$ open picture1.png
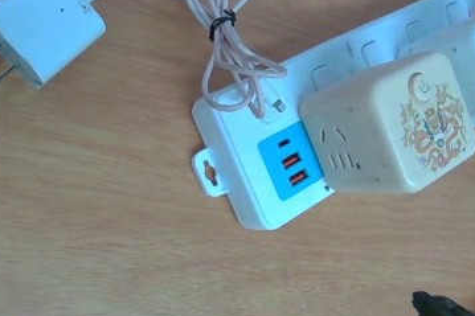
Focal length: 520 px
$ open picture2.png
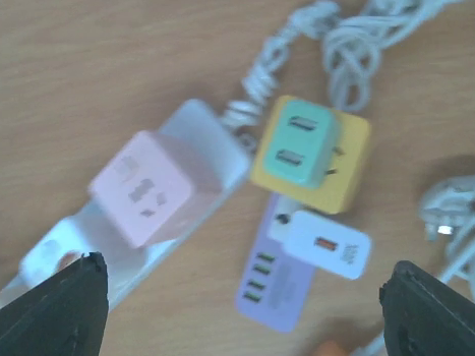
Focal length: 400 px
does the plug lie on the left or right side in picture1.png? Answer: left
